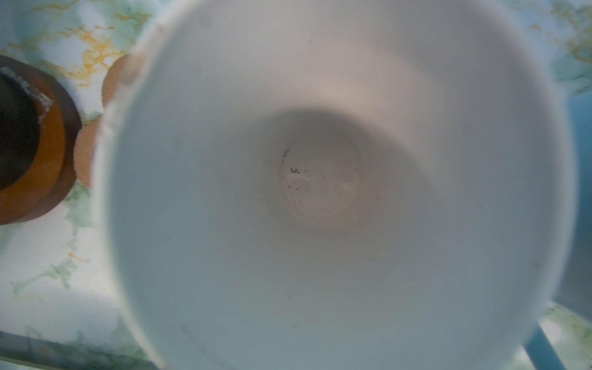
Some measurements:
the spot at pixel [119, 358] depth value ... 150 millimetres
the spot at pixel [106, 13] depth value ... 149 millimetres
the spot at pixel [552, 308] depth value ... 142 millimetres
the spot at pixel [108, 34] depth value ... 149 millimetres
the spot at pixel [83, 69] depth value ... 150 millimetres
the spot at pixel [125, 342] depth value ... 150 millimetres
